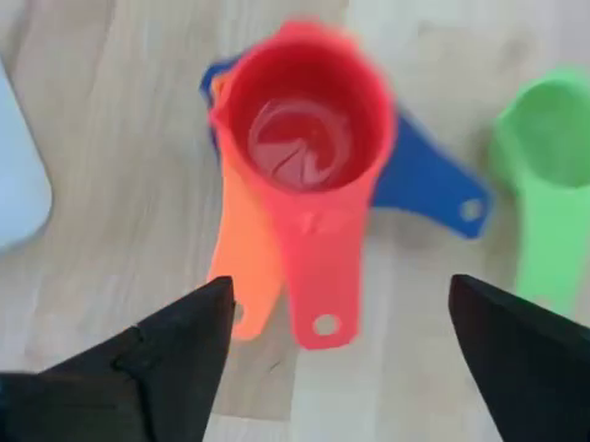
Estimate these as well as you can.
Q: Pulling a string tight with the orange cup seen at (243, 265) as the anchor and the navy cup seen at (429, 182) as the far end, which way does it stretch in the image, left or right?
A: right
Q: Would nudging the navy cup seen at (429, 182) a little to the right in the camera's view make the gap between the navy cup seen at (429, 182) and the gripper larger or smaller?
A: larger
